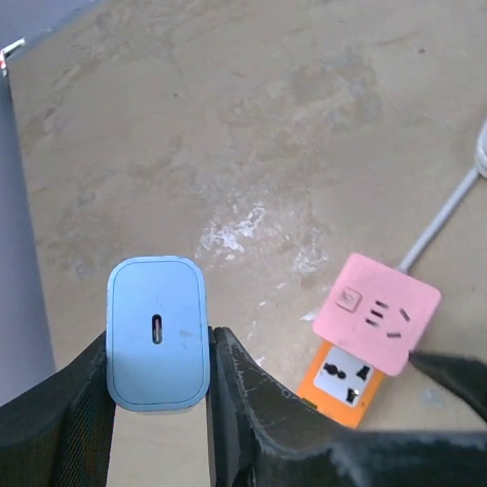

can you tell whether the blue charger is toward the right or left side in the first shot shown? left
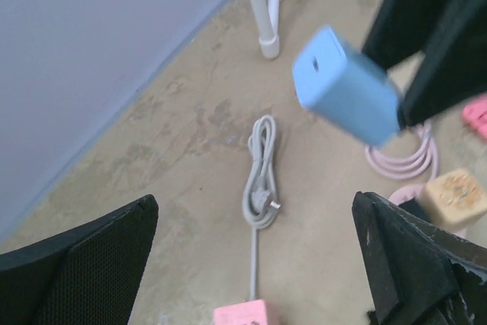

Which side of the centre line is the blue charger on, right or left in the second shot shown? right
